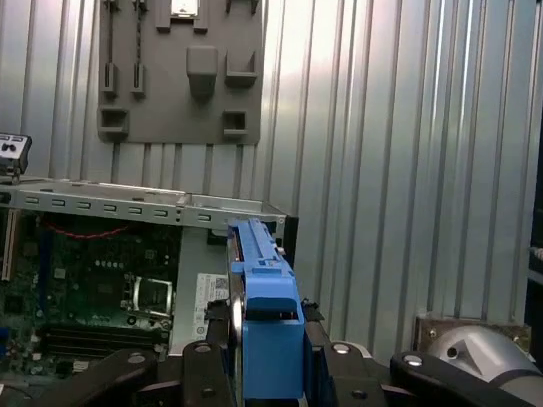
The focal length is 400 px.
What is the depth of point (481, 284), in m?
0.537
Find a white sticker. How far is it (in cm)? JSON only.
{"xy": [210, 284], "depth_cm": 35.8}
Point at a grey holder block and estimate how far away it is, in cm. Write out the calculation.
Pixel: (202, 57)
Edge pixels: (187, 73), (216, 73)
Size in pixels = 216 - 187 = 29 px
Actual size ≈ 2.7 cm
Distance = focal length · actual size / size in pixels = 400 · 2.7 / 29 = 37.2 cm
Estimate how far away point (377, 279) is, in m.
0.528
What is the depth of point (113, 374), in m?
0.099
